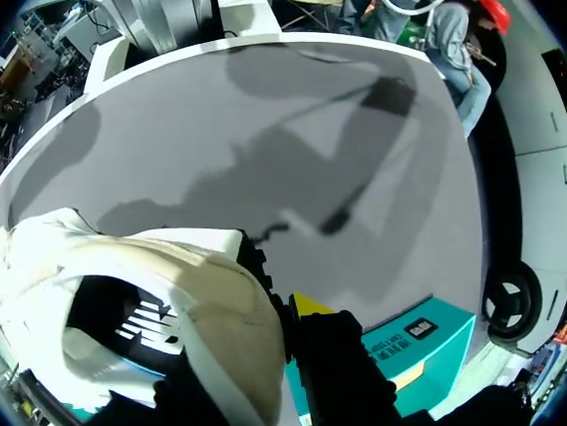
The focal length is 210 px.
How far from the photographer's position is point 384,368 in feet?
0.781

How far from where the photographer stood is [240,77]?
0.323 meters

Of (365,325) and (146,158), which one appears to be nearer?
(146,158)

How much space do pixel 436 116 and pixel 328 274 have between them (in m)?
0.484

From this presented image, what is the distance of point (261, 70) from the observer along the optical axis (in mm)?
329

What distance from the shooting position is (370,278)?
1.154ft

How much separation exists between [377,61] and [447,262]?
0.517 m

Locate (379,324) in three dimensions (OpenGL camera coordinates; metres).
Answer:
(0.196, -0.227, -0.356)

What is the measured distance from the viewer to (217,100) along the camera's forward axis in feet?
1.036

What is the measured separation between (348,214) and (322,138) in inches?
5.44

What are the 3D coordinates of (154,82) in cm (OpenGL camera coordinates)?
(-25.1, 25.7, -29.7)

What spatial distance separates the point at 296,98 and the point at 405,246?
0.349 m

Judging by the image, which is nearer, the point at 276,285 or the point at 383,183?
the point at 276,285

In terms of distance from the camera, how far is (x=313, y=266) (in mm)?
335

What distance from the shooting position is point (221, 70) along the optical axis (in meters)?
0.318

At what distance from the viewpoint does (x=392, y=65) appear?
15.04 inches

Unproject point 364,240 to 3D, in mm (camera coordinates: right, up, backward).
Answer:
(142, -49, -350)

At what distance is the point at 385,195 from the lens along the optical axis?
1.178ft

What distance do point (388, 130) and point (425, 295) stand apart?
0.374m

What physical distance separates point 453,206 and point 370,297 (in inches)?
12.41

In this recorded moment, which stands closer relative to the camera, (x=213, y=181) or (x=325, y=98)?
(x=213, y=181)
